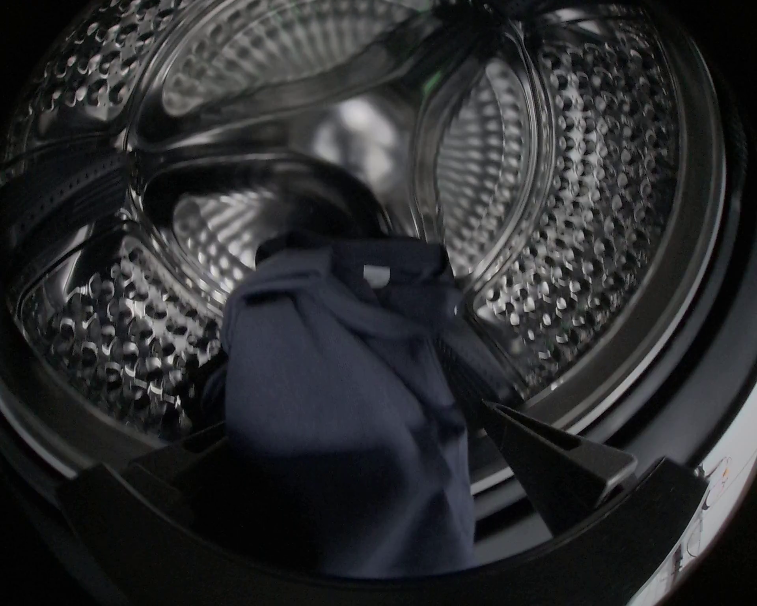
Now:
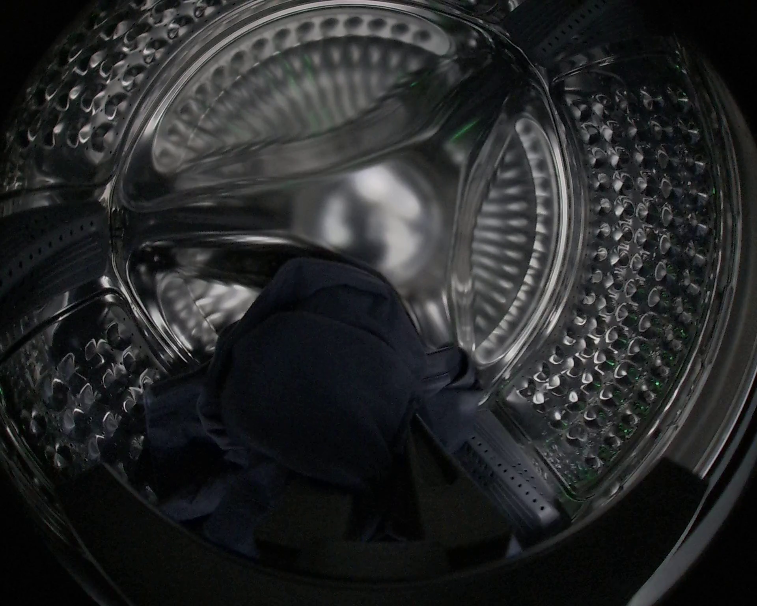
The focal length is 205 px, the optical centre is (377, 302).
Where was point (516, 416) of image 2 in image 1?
[484, 323]
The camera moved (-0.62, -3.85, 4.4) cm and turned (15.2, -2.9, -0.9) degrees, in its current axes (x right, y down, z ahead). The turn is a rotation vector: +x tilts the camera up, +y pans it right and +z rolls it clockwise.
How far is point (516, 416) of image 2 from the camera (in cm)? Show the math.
In image 1: (484, 323)
Lens distortion: too large to triangulate
Estimated depth ≈ 20.1 cm
